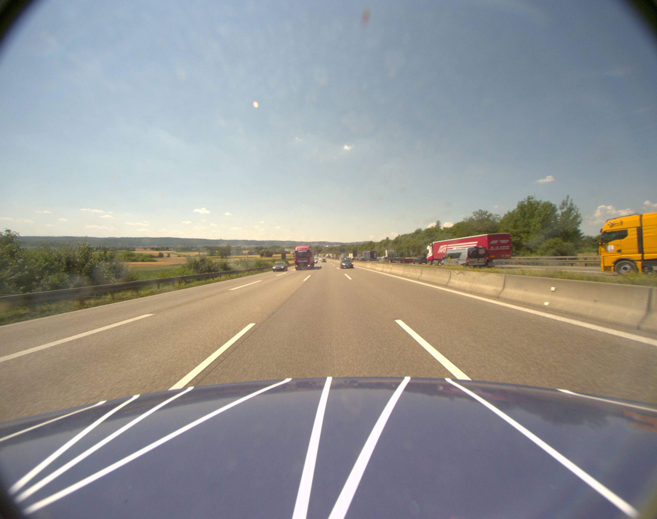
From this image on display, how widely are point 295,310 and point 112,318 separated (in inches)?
235

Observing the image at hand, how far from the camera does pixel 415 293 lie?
411 inches

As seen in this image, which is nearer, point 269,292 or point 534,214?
point 269,292

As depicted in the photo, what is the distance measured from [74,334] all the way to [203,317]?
295 cm

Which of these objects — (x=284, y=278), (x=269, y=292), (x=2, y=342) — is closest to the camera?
(x=2, y=342)

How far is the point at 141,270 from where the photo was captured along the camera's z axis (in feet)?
52.3

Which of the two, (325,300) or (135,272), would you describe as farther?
(135,272)

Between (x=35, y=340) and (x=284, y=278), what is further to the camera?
(x=284, y=278)

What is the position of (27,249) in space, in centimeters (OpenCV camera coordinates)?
(-1412, -58, 1076)

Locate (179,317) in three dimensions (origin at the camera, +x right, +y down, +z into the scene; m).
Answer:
(-4.82, 1.76, 7.41)

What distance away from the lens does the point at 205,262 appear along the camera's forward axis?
93.7 feet

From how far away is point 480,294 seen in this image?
28.7 ft

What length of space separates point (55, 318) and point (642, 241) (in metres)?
28.3

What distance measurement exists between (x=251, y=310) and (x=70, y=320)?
5.94 metres

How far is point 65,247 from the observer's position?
39.6ft

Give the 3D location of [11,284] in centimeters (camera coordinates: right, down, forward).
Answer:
(-1358, 94, 984)

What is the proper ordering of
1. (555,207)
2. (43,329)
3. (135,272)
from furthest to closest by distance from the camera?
(555,207), (135,272), (43,329)

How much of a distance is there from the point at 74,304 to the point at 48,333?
13.1 feet

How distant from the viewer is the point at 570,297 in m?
5.66

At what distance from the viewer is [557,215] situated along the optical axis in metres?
47.3

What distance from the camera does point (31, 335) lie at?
600 cm

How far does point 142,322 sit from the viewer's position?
22.7 feet

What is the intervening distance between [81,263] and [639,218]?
31949 mm
